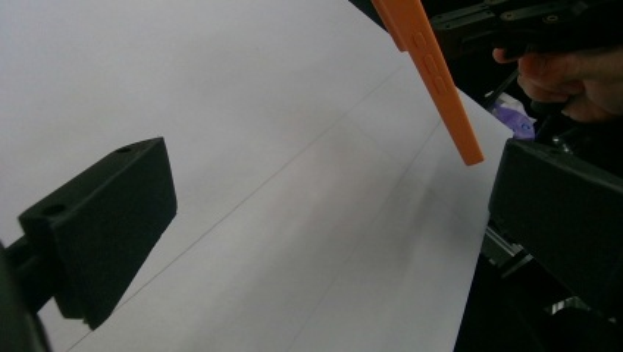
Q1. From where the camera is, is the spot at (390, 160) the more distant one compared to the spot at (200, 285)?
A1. yep

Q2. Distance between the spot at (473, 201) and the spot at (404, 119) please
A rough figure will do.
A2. 13cm

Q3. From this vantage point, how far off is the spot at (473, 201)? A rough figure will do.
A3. 37cm

